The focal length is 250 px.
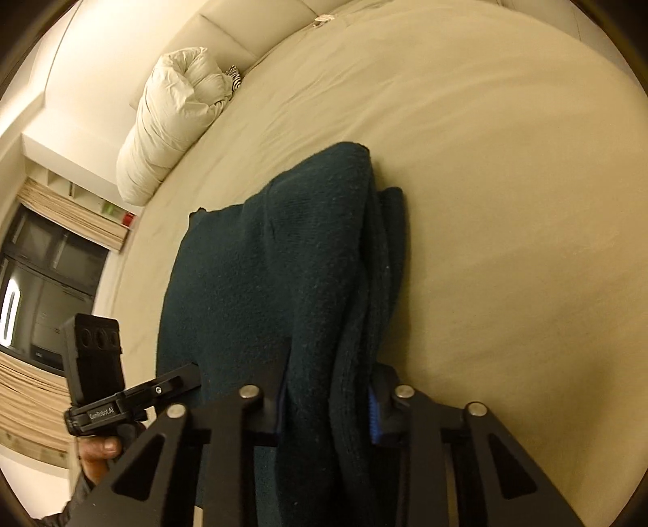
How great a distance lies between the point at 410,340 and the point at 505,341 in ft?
0.147

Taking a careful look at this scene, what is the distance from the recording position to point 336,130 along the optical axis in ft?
0.686

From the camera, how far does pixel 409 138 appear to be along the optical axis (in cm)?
14.9

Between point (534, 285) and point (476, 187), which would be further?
point (476, 187)

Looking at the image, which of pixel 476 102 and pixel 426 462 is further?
pixel 476 102

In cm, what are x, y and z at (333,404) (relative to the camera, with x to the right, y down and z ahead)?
(0.3, 4.7, 8.6)

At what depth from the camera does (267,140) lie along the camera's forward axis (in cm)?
31.1

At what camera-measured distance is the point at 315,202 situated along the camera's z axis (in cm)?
12.9

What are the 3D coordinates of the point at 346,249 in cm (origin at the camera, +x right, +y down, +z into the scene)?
(0.9, -1.4, 11.2)

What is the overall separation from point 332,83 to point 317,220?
0.930 feet

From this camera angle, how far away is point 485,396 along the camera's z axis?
78 millimetres

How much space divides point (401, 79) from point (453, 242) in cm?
19.9

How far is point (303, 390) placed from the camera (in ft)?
0.292

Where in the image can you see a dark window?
(45, 284)

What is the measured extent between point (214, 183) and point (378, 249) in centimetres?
39.6

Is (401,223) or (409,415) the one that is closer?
(409,415)

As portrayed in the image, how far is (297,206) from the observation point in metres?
0.140

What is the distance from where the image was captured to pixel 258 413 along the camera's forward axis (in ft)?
0.226

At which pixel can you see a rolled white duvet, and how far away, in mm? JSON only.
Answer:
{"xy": [174, 122], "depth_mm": 750}
